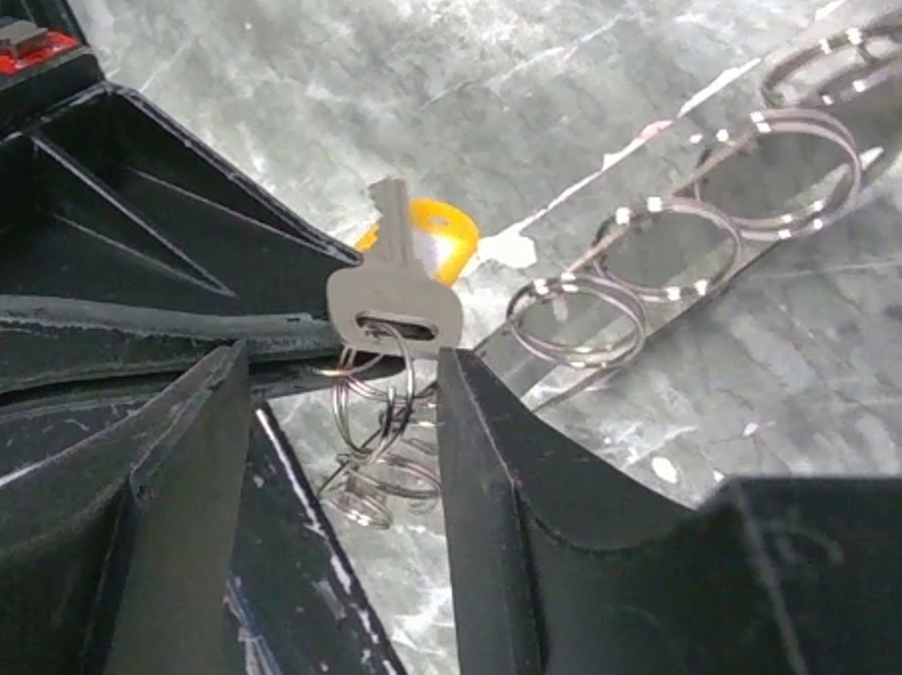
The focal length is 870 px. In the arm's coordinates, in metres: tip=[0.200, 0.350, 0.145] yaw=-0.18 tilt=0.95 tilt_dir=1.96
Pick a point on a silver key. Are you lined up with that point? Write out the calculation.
Silver key: pixel (383, 291)
Going straight down, the gripper lands at: (627, 280)
Offset right in the image ~ 0.000 m
Offset up in the image ~ 0.011 m
Image right, in the arm's axes = (cos(yaw), sin(yaw)) = (cos(-0.18), sin(-0.18)) = (0.984, -0.179)
Image up, in the arm's axes = (-sin(yaw), cos(yaw)) = (0.179, 0.984)
Move = offset right * image right + offset up * image up = 0.000 * (0.984, -0.179) + 0.011 * (0.179, 0.984) = (0.002, 0.011) m
Goal = tip + move = (0.200, 0.350) + (0.002, 0.011) = (0.202, 0.361) m
Length of the move = sqrt(0.002**2 + 0.011**2) = 0.011 m
Lined up (within 0.02 m)? 0.011 < 0.02, so yes
